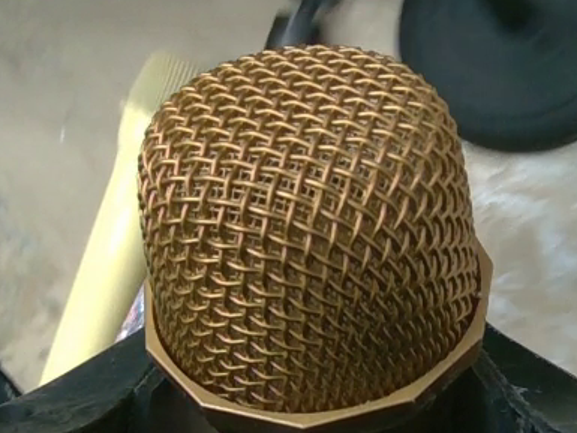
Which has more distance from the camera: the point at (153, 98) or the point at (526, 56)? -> the point at (153, 98)
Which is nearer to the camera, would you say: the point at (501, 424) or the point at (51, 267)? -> the point at (501, 424)
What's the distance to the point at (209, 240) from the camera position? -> 7.1 cm
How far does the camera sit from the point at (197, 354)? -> 7.8 cm
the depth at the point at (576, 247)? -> 25.8 cm
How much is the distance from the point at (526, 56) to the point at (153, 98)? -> 17.2 cm
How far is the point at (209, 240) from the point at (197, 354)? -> 1.5 cm
